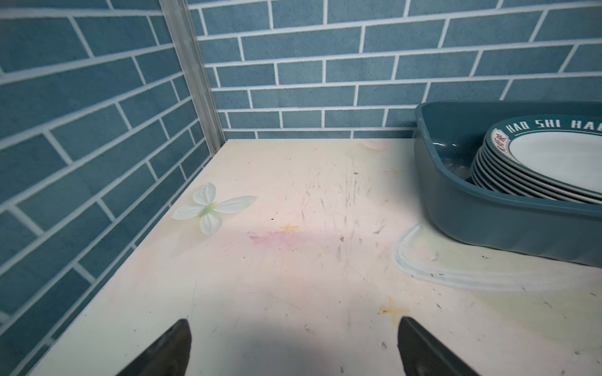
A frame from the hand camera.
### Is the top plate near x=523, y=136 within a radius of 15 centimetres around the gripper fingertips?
no

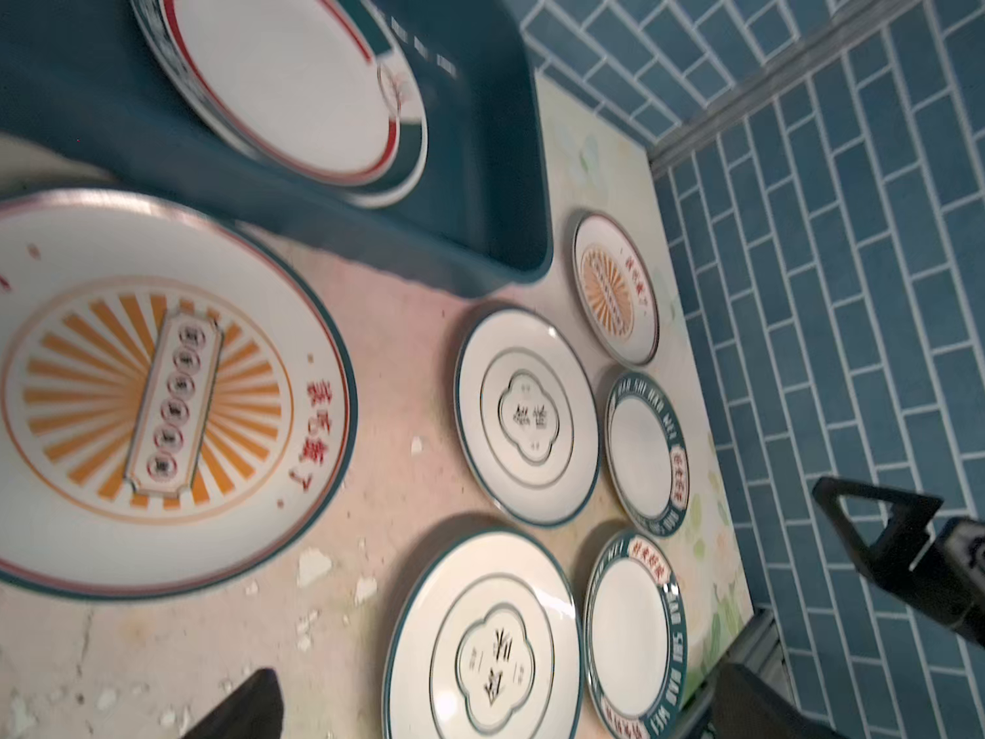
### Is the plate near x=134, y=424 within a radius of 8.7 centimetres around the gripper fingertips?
no

